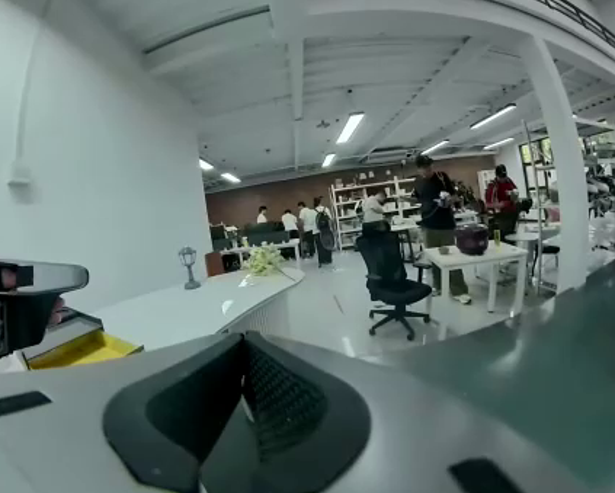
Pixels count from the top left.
Of point (149, 35) and point (332, 124), the lower depth value goes to point (149, 35).
Point (185, 160) sits 1.9 metres from the camera.
From the lens, point (127, 162) is about 1.0 metres away.
The vector from point (217, 191) to point (80, 128) has a length of 4.6 metres.
Seen from the camera, point (80, 128) lies at a depth of 0.6 metres.
Point (217, 191) is at a depth of 5.1 metres.
The estimated depth of point (260, 186) from the camera is 5.2 metres.
